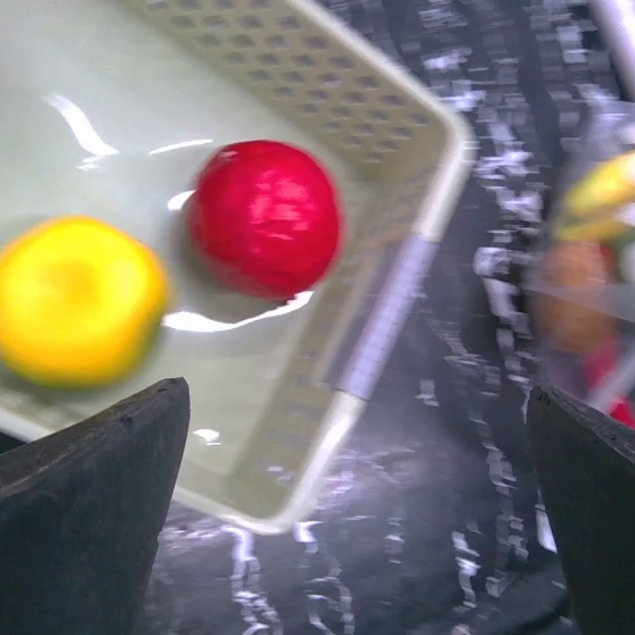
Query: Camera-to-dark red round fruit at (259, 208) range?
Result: Roughly 9.5 inches from the viewpoint.
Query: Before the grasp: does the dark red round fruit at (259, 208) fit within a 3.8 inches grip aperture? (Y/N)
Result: Y
